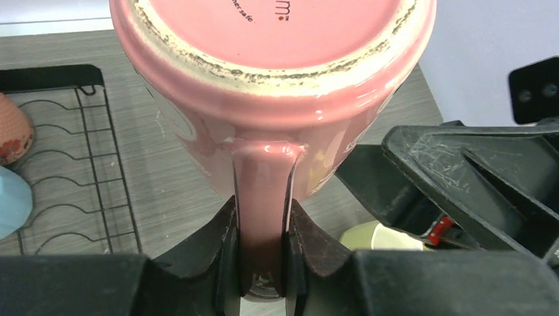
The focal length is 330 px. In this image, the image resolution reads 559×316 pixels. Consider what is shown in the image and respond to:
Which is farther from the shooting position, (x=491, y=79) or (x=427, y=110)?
(x=427, y=110)

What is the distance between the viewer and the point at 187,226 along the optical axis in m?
0.452

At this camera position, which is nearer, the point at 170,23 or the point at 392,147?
the point at 170,23

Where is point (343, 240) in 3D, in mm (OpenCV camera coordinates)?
(95, 124, 491)

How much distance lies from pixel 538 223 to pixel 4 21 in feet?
2.050

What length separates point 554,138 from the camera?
0.150 metres

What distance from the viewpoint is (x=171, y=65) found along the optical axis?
0.070 meters

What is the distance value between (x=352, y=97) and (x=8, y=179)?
386 mm

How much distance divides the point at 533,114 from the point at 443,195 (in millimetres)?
153

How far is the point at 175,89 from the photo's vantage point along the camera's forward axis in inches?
2.81

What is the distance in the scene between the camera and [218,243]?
3.53 inches

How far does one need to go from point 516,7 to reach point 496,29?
0.042 meters

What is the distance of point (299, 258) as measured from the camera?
84 millimetres

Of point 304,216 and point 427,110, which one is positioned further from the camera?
point 427,110

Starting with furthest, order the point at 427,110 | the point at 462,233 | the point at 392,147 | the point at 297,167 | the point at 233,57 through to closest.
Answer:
the point at 427,110 > the point at 462,233 > the point at 392,147 > the point at 297,167 > the point at 233,57

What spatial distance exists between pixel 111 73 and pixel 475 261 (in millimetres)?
532

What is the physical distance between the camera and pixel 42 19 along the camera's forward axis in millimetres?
464

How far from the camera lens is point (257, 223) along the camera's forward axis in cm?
9.9

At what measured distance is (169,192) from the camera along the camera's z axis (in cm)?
45.6

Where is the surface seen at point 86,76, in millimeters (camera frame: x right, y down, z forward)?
(-250, -105, 415)

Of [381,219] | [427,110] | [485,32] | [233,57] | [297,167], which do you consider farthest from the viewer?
[427,110]

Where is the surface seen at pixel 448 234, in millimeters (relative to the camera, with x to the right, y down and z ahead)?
(106, 48, 207)
